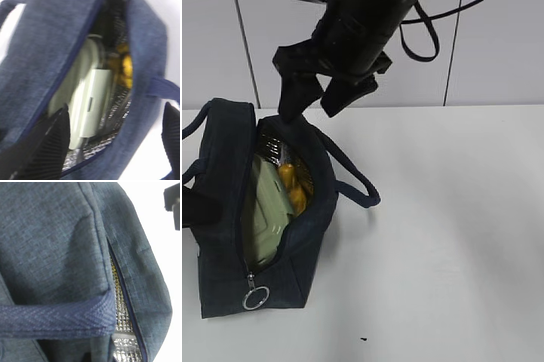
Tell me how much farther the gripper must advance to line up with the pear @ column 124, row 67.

approx. 5.8 in

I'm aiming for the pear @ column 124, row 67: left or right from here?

right

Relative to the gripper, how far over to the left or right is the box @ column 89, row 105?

left 1.1 in

